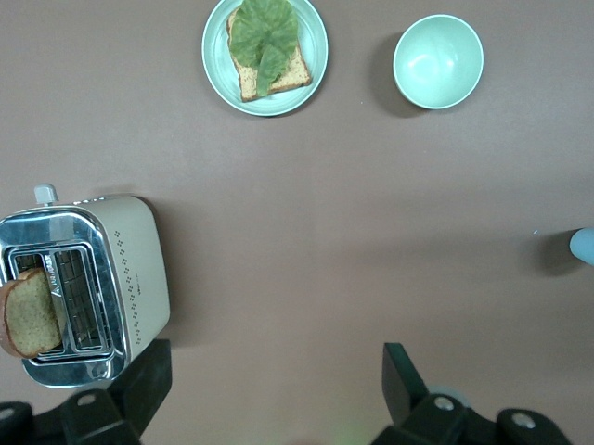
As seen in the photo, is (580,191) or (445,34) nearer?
(445,34)

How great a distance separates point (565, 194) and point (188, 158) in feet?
2.156

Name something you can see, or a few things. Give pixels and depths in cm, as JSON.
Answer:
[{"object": "toaster", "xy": [134, 275], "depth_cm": 52.2}]

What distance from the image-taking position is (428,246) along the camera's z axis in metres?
0.639

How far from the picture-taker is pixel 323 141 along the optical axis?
609 millimetres

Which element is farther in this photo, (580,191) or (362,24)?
(580,191)

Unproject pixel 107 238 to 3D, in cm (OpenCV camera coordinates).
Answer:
(-25.2, 1.6, 46.8)

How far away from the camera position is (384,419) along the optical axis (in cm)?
69.8

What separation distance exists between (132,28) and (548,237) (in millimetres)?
797

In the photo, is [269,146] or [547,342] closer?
[269,146]

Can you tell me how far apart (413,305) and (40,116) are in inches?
28.72

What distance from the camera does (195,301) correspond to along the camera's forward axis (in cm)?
65.9

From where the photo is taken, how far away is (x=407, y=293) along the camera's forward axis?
0.654m

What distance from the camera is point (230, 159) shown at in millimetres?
615

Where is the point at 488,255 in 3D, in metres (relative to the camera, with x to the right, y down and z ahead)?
(0.338, 0.052, 0.641)

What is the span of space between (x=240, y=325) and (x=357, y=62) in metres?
0.504

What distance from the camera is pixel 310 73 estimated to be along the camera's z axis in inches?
22.83

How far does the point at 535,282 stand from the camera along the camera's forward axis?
64.9 cm
